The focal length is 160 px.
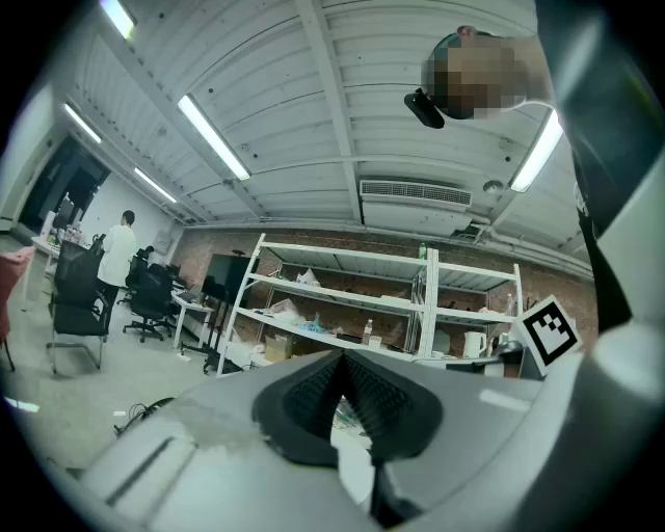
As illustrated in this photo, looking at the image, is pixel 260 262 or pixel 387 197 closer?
pixel 387 197

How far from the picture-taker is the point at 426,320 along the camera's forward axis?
111.2cm

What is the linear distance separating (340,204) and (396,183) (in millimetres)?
990

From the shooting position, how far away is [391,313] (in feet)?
5.752

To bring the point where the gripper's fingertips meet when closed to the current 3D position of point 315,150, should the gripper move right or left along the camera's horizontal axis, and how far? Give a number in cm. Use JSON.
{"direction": "left", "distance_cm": 23.3}

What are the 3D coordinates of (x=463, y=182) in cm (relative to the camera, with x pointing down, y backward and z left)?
(-97.1, -133.3, -143.9)

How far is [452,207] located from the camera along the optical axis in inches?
56.76

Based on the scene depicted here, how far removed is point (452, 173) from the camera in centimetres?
130.0

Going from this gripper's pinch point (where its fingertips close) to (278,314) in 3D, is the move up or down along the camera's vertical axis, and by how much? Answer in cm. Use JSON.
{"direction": "down", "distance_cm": 41.5}

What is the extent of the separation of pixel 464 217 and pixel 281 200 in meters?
2.658

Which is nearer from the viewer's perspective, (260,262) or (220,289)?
(220,289)

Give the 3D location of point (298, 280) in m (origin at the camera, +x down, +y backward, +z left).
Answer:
(0.129, -1.761, 0.420)

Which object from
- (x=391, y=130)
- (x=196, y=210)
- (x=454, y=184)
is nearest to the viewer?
(x=391, y=130)

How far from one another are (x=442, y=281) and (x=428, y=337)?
2.532ft

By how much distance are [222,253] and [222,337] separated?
167.5cm

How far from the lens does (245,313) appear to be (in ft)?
4.950

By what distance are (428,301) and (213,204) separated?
4334 mm

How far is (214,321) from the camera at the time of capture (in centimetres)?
198.4

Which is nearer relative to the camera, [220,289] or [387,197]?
[387,197]

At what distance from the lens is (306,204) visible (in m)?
2.435

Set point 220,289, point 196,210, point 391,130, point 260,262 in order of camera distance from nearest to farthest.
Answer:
1. point 391,130
2. point 220,289
3. point 260,262
4. point 196,210

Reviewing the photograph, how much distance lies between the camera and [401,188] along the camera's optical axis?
146.9cm

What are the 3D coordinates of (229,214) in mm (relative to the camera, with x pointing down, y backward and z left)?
(-1303, -3232, 2549)

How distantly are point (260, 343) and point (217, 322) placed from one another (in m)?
1.065

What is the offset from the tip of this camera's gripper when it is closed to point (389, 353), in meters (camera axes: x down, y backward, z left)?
(0.610, -0.989, -0.409)

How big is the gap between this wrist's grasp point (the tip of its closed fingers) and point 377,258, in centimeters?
134.2

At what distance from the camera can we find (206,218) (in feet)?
10.624
